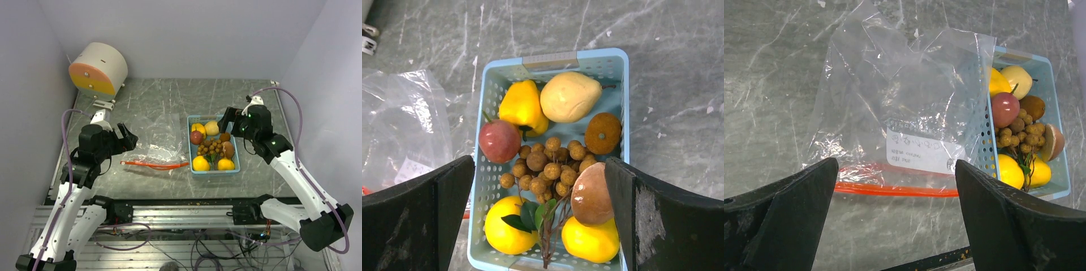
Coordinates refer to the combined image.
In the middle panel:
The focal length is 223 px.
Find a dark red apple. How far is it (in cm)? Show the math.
Position in the image: (500, 140)
Edge pixels: (499, 119), (499, 163)
Apparent size = 163 - 119 = 44 px
Real size: about 6.0 cm
Distance from the camera = focal length * real size / apparent size = 223 * 6.0 / 44 = 30.4 cm
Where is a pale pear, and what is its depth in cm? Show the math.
Position in the image: (569, 96)
Edge pixels: (551, 120), (584, 75)
Apparent size = sqrt((584 - 551)^2 + (120 - 75)^2) = 56 px
Real size: about 7.9 cm
Distance from the camera = focal length * real size / apparent size = 223 * 7.9 / 56 = 31.5 cm
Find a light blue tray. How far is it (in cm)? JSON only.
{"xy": [548, 58], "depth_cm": 30.8}
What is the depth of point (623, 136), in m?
0.272
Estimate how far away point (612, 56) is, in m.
0.282
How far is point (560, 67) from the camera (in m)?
0.322
